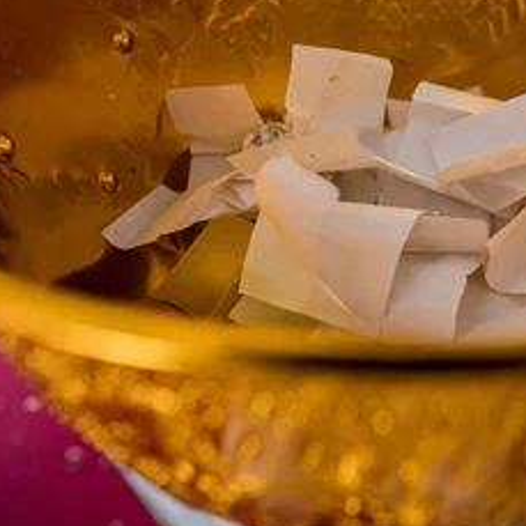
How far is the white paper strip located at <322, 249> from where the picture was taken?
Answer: 307 mm
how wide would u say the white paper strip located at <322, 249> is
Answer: 42 mm
